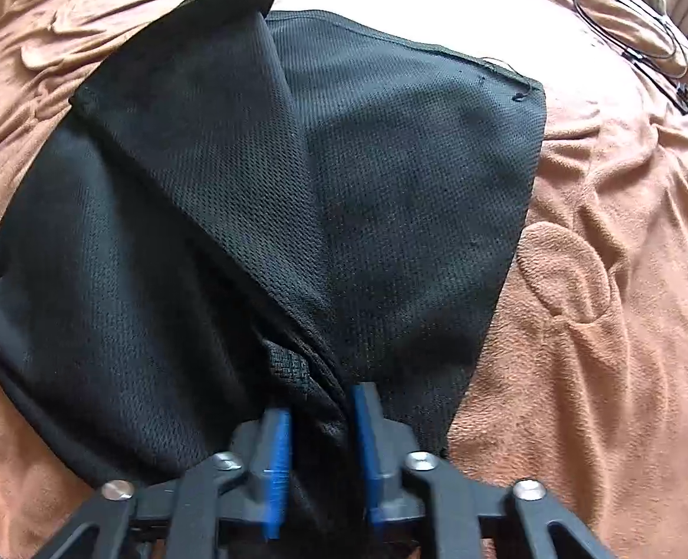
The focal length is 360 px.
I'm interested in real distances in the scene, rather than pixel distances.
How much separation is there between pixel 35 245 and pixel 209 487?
0.453 feet

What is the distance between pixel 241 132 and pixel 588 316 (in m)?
0.175

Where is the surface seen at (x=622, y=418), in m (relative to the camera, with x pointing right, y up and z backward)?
(0.132, -0.062, -0.129)

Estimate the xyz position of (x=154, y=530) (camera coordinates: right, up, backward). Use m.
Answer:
(-0.040, -0.054, -0.059)

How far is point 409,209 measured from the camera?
15.1 centimetres

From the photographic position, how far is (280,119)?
14.4cm

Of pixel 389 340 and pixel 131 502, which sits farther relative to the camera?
pixel 389 340

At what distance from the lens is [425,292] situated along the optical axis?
13.6cm

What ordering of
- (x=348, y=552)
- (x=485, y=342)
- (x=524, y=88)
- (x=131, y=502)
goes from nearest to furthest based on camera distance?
(x=131, y=502) → (x=348, y=552) → (x=485, y=342) → (x=524, y=88)

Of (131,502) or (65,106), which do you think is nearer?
(131,502)

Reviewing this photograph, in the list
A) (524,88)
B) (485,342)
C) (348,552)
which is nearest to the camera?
(348,552)

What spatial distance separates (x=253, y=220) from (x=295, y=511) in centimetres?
9.9

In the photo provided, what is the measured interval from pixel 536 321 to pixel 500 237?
4.0cm

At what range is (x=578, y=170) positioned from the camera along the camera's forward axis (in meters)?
0.187

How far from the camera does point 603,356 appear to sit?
14.0 centimetres

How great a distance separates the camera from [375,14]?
0.261 meters

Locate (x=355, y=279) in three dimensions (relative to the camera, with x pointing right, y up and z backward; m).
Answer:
(0.004, 0.000, -0.138)

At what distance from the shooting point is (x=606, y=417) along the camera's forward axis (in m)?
0.130

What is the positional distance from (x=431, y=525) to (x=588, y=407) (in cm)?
11.7

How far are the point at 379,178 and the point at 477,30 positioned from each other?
9.37 inches

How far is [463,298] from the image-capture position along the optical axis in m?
0.136

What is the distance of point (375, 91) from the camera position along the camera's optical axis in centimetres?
17.7
